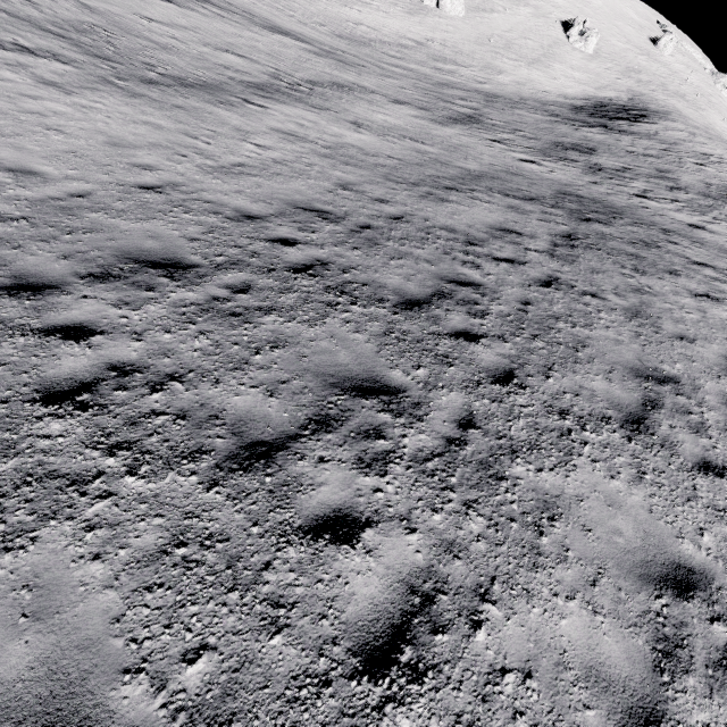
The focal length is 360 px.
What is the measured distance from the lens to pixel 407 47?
44344 mm

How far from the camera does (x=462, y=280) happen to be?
796cm

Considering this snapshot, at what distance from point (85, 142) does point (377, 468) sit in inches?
399

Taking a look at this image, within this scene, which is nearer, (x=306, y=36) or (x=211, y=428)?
(x=211, y=428)

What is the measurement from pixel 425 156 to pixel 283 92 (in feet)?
23.6

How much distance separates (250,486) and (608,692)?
3663 mm

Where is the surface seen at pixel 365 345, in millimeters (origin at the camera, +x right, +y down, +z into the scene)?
(27, -274, 5664)

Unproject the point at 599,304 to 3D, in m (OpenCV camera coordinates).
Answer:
(5.51, -1.37, 8.50)

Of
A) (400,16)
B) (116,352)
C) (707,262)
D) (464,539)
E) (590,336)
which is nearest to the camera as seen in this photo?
(464,539)

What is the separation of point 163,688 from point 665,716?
410cm

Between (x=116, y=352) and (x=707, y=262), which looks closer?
(x=116, y=352)

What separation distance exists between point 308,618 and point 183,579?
109 centimetres

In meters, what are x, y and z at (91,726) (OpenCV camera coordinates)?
(-1.76, 2.35, 2.36)

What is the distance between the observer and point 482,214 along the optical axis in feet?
37.1

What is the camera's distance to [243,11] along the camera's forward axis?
2766 centimetres

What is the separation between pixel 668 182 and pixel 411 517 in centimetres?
2697

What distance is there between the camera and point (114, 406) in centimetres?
401

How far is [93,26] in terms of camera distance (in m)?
14.2

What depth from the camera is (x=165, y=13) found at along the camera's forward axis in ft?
62.3

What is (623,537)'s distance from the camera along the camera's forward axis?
425cm

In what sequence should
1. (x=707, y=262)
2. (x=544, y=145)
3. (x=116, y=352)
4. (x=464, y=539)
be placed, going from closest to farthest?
1. (x=464, y=539)
2. (x=116, y=352)
3. (x=707, y=262)
4. (x=544, y=145)

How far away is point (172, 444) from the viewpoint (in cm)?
384

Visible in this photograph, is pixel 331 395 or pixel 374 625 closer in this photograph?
pixel 374 625
